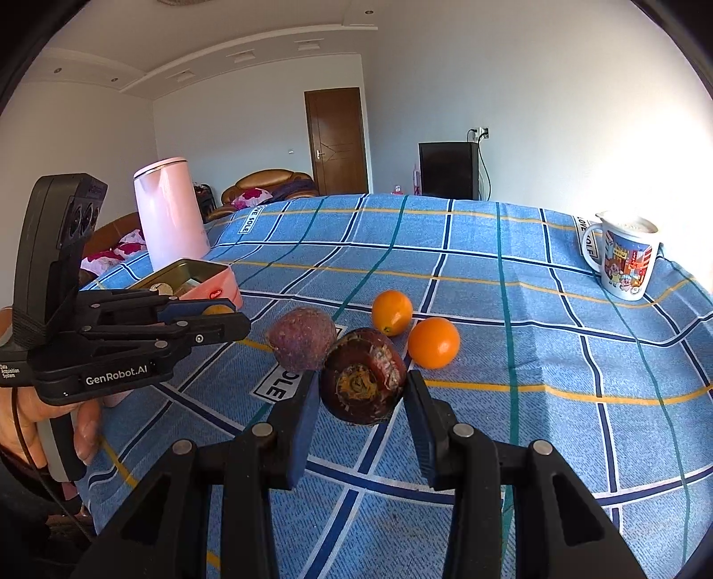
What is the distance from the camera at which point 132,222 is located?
2303 mm

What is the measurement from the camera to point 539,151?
0.971 metres

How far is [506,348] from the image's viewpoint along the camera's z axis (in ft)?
0.622

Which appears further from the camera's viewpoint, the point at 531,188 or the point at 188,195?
the point at 531,188

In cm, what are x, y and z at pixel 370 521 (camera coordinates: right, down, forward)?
(0.5, 10.3, 10.2)

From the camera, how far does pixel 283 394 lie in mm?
180

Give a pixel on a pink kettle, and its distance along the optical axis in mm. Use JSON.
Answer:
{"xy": [172, 214], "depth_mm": 404}

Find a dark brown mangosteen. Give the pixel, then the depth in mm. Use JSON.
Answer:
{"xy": [363, 377], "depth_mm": 108}

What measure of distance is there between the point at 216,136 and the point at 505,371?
4695 millimetres

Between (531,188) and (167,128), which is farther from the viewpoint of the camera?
(167,128)

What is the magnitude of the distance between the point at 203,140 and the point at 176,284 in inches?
174.04

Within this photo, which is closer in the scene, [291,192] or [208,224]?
[208,224]

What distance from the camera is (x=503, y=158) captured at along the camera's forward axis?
4.120 feet

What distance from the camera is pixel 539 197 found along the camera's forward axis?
3.550ft

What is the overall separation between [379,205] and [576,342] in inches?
14.35

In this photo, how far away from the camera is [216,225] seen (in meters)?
0.570

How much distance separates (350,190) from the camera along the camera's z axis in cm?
429.1

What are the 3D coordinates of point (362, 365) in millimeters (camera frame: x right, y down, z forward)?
(1, 24, 109)

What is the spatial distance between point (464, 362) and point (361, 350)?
0.370ft
